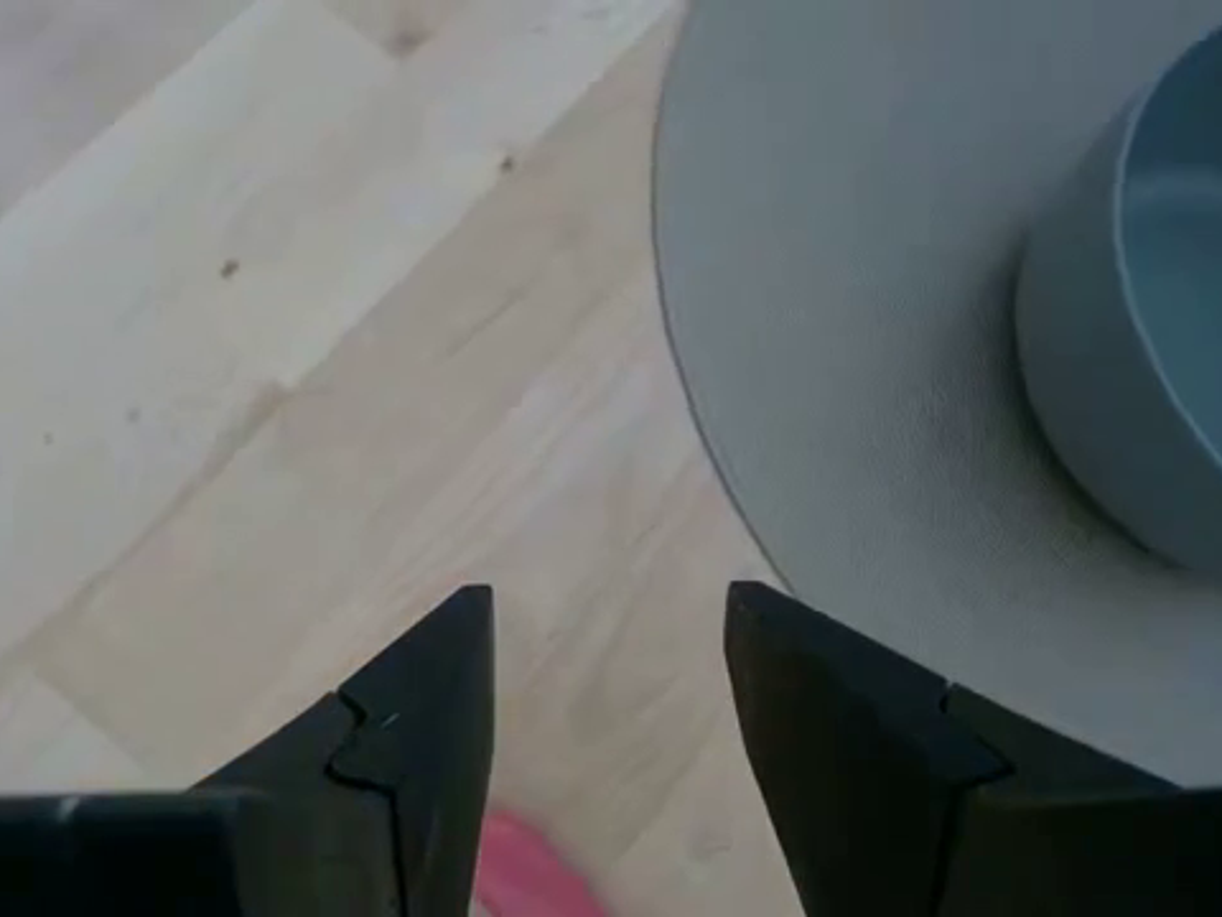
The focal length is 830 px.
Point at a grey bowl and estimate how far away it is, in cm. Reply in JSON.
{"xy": [1174, 304], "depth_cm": 24.9}
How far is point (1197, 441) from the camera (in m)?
0.172
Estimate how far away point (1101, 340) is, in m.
0.192
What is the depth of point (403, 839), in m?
0.061
